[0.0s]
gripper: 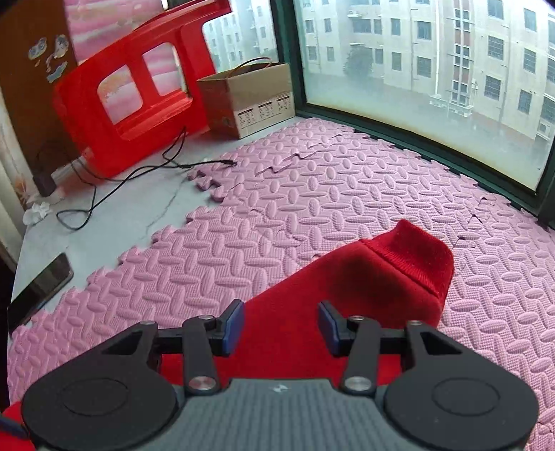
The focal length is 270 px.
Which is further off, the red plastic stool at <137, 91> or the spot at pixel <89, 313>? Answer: the red plastic stool at <137, 91>
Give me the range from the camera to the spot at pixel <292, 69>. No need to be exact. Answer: approx. 57 centimeters
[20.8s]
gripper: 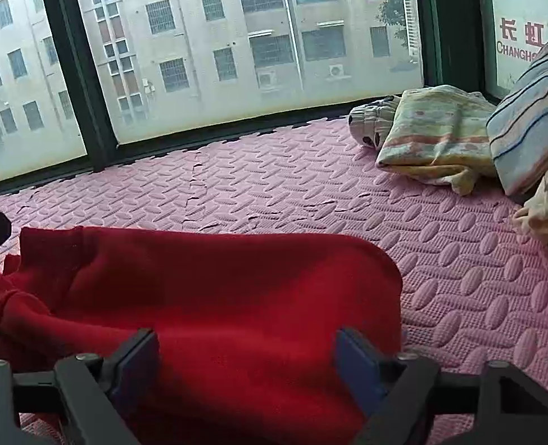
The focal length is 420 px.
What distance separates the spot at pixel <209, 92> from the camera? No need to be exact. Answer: approx. 68 centimeters
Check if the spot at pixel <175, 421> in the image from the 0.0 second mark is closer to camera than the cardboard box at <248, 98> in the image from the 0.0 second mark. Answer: yes
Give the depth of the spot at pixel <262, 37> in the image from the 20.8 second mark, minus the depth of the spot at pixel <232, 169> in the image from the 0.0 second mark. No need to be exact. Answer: 21 centimeters
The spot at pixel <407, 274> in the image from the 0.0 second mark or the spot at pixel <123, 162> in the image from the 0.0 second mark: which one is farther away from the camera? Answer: the spot at pixel <123, 162> in the image from the 0.0 second mark
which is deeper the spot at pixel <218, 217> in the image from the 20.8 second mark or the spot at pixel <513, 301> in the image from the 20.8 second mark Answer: the spot at pixel <218, 217> in the image from the 20.8 second mark
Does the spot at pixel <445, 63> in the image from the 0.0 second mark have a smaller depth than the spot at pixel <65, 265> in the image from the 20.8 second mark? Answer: no
